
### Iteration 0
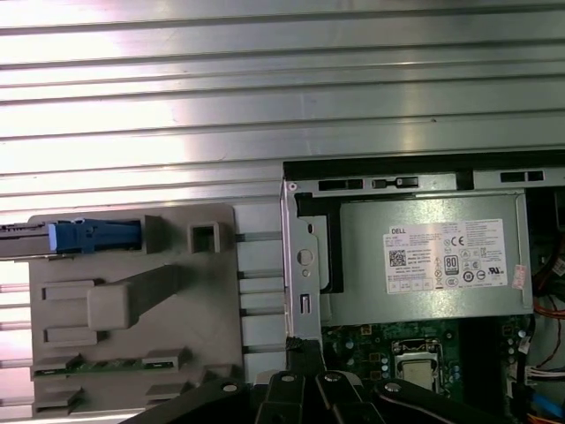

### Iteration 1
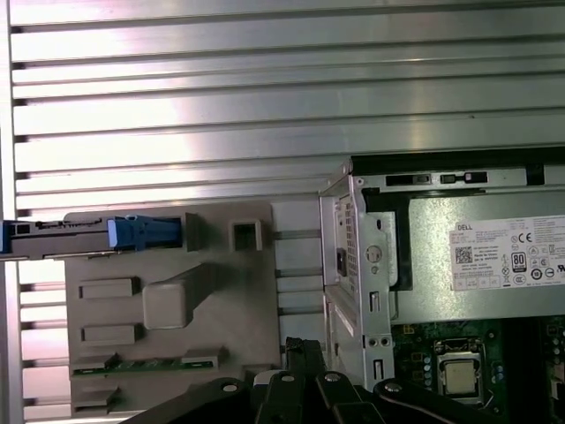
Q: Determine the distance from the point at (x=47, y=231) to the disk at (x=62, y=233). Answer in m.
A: 0.010 m
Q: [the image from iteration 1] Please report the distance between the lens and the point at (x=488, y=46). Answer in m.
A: 0.380 m
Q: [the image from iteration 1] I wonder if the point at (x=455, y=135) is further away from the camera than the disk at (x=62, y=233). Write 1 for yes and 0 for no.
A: 1
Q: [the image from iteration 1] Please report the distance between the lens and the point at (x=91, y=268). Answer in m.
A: 0.361 m
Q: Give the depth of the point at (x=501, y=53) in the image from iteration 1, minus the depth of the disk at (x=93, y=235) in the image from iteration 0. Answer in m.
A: 0.131 m
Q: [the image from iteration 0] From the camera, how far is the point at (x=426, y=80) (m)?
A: 0.385 m
